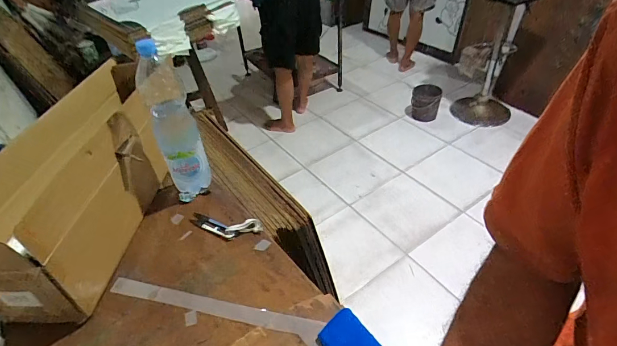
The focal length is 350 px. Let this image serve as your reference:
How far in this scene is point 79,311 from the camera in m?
0.576

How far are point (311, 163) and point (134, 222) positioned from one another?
1441 mm

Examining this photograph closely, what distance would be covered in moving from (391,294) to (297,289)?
0.960 m

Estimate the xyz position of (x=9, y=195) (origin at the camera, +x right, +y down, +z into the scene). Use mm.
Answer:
(-503, 38, 589)

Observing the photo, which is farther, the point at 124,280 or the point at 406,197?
the point at 406,197

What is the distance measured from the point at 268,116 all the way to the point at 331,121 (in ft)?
1.737

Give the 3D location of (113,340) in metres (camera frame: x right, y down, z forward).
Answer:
(-0.318, 0.273, 0.569)

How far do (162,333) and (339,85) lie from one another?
2.552m

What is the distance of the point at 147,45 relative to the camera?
0.647 m

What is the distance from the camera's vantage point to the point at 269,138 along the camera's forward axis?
2407 millimetres

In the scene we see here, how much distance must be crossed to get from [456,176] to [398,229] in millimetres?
512

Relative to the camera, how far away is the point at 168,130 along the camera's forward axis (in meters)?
0.698

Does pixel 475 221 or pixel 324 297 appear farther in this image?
pixel 475 221

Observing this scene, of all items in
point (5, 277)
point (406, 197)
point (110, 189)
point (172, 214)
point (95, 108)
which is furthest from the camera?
point (406, 197)

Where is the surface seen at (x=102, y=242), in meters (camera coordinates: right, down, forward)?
(-0.387, 0.130, 0.656)

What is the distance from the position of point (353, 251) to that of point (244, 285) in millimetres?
1072

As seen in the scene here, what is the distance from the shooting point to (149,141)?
0.789 m

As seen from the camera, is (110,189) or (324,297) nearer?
(324,297)

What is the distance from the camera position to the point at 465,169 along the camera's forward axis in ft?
6.329

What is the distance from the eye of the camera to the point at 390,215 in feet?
5.777

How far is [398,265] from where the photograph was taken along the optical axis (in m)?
1.544

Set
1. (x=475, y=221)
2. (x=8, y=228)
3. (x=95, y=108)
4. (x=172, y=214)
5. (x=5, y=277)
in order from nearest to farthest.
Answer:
(x=5, y=277), (x=8, y=228), (x=172, y=214), (x=95, y=108), (x=475, y=221)

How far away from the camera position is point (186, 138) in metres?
0.732
